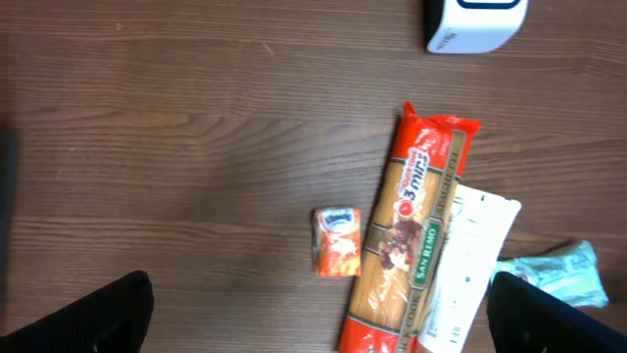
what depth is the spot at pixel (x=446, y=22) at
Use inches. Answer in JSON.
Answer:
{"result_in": 13.0}
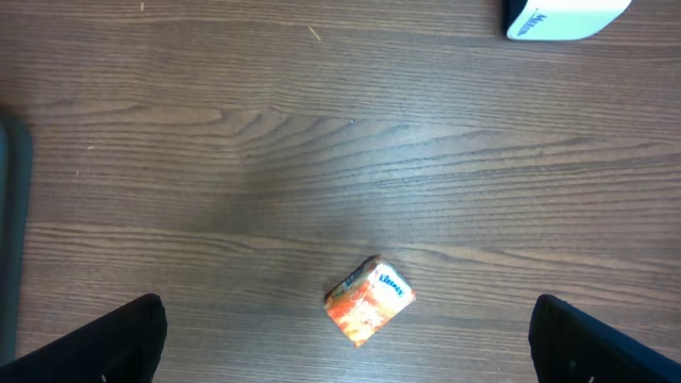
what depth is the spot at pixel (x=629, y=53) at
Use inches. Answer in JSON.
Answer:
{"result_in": 13.7}
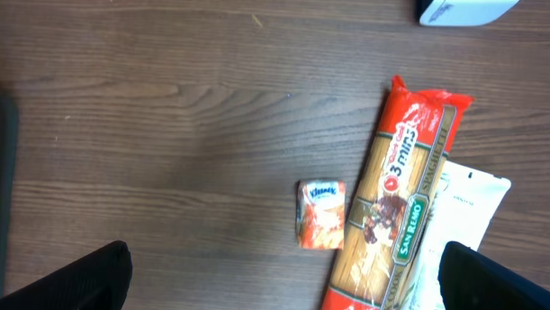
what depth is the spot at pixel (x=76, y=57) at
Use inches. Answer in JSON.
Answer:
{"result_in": 13.7}
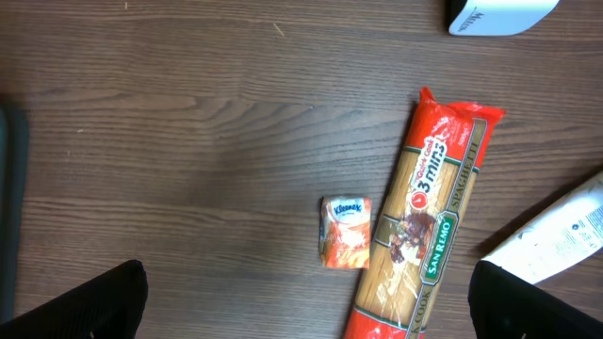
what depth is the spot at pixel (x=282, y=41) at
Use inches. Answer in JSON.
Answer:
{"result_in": 13.6}
